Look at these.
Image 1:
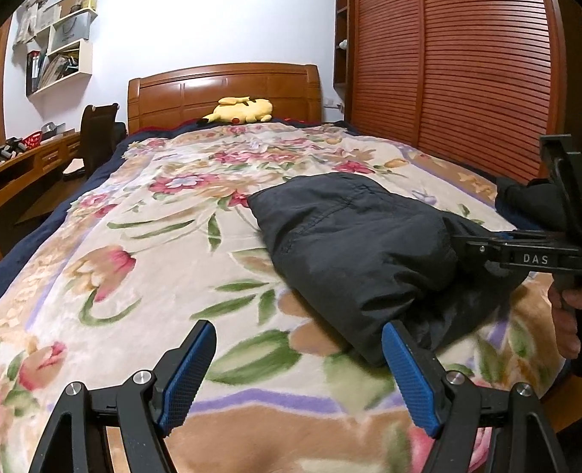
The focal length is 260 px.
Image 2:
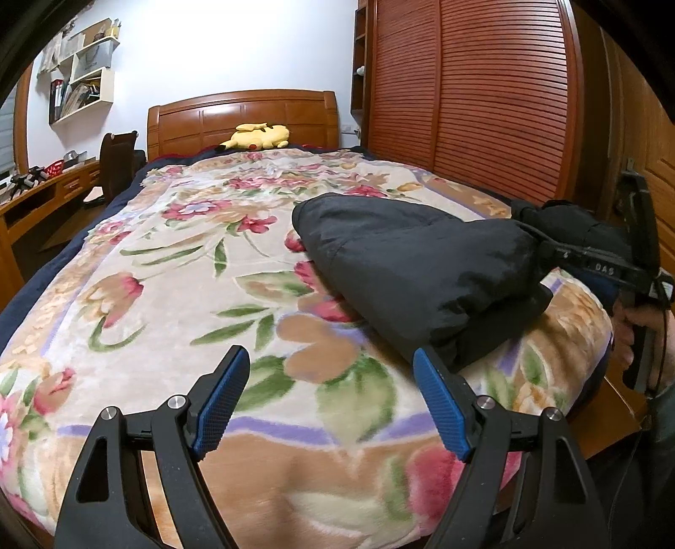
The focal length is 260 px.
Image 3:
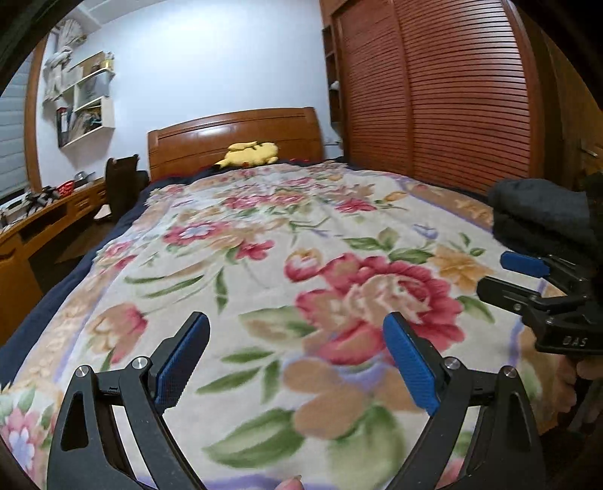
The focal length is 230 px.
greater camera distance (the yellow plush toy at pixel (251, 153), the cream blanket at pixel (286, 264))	The yellow plush toy.
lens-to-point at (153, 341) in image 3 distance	27.4 cm.
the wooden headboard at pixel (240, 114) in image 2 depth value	145.3 cm.
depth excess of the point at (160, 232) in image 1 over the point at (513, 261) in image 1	28.0 cm.
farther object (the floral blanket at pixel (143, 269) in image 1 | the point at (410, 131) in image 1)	The point at (410, 131) in image 1.
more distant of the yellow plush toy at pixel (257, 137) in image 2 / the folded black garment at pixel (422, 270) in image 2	The yellow plush toy.
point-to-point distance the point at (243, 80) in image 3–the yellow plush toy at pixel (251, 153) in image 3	71.2 cm.
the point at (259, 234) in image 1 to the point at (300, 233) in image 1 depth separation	10.5 cm.
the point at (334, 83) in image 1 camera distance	185.2 cm.
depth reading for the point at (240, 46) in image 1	154.2 cm.
